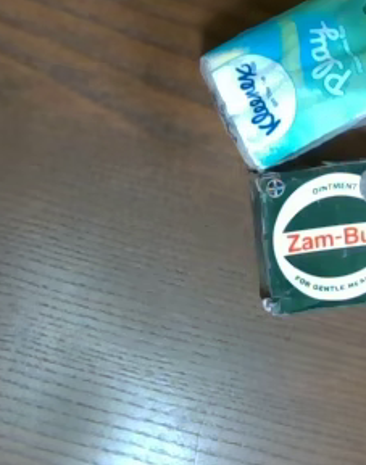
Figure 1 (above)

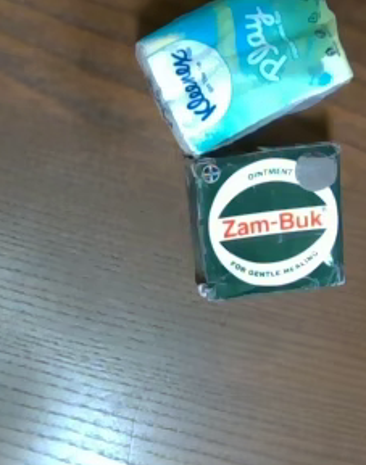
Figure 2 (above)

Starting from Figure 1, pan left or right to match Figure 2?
right

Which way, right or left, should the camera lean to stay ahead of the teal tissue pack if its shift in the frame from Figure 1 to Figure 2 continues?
left

